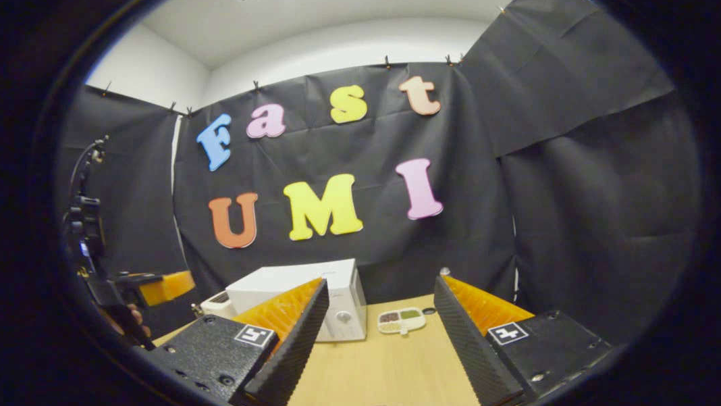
**Question:** please estimate depth for the spot at pixel 215,91
(in centimetres) No need to be exact. Write numbers in words.
**Answer:** one hundred forty-seven centimetres

**Question:** How far is the spot at pixel 462,66 to the spot at pixel 480,265? (in centimetres) No need to be exact. Write numbers in words.
**Answer:** one hundred thirty-one centimetres

**Question:** Of the spot at pixel 422,316 and the spot at pixel 406,79, which has the smaller depth?
**Answer:** the spot at pixel 422,316

**Question:** In three-dimensional space, how far apart are the spot at pixel 406,79 and the spot at pixel 215,91? (in centimetres) No need to be exact. Write numbers in words.
**Answer:** one hundred eighty-one centimetres

**Question:** what is distance of the spot at pixel 480,265 to the camera
(in centimetres) No need to be exact. Write numbers in words.
**Answer:** ninety-three centimetres

